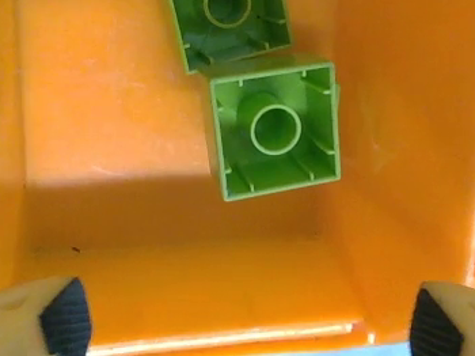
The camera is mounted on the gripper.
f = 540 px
[request] Left or right: where is the orange bin located at (34, 118) relative to the jaws?
[reply] Left
[request] Forward gap along the gripper's pointing direction between gripper tips and the orange bin located at (34, 118) (cm)?
[reply] 7.3 cm
